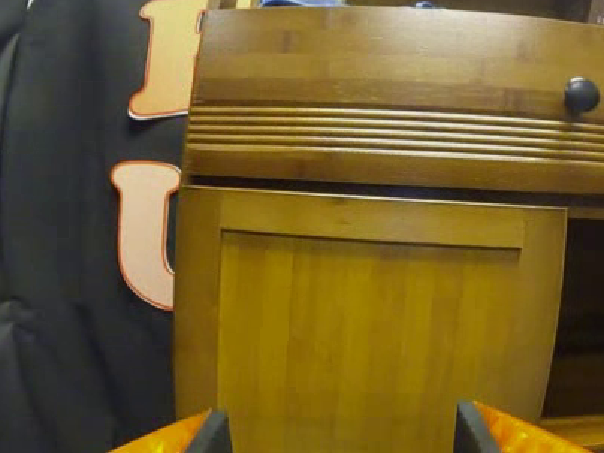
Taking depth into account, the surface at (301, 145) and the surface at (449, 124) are 10cm apart.
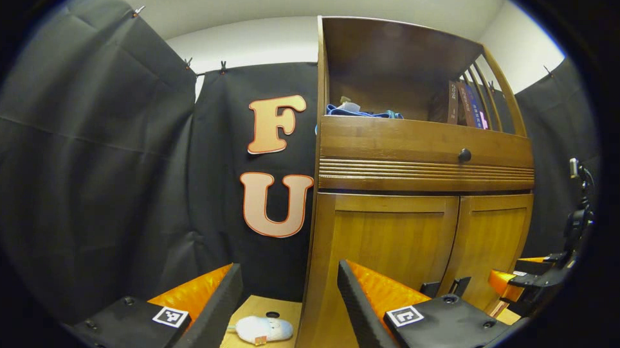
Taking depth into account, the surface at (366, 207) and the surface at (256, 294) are 88cm apart.
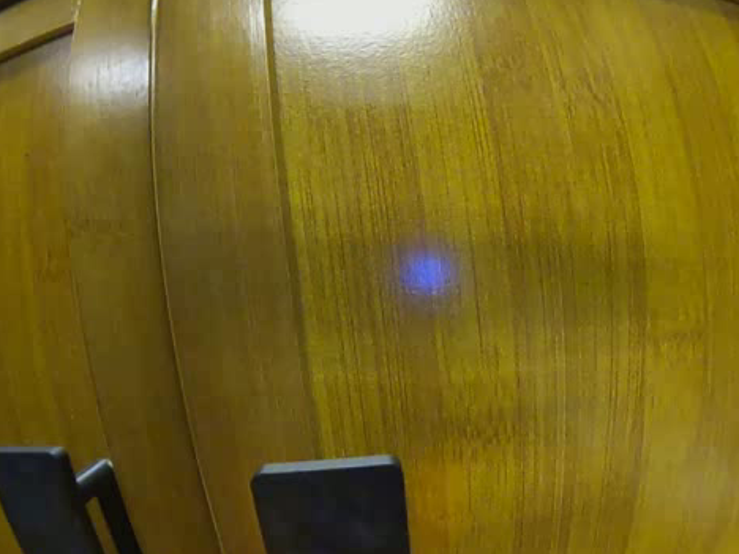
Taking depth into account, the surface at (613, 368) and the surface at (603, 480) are 4cm apart.
